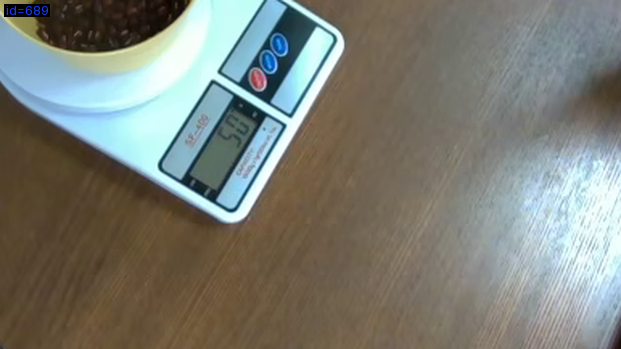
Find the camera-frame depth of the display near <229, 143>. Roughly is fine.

around 13 in

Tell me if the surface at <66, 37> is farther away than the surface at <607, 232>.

no

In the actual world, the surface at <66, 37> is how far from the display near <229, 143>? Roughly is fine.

around 4 in

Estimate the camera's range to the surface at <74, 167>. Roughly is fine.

around 13 in

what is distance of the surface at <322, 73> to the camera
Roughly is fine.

around 14 in

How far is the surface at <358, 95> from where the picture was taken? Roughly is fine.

around 15 in

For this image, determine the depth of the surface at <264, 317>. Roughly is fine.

around 13 in

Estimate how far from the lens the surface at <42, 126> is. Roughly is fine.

around 13 in

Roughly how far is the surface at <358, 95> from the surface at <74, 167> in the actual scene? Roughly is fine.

around 8 in

